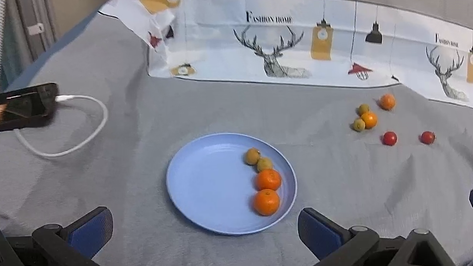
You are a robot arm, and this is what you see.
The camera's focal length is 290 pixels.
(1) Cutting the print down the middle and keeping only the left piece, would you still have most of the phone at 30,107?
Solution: yes
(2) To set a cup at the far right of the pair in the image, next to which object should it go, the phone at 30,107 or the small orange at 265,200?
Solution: the small orange
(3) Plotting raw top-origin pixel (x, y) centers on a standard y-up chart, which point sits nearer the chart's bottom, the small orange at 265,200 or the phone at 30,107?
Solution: the phone
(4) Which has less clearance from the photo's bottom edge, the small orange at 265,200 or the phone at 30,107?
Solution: the small orange
